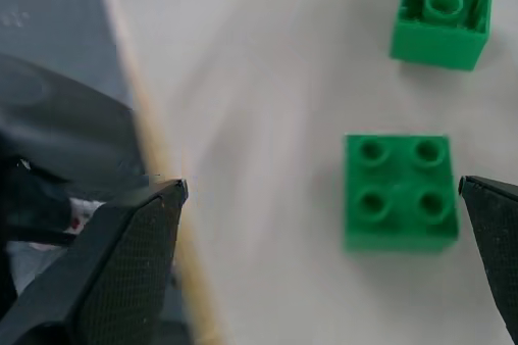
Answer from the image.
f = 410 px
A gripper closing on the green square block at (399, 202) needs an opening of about 0.030 m.
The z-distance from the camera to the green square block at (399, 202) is 0.111 m.
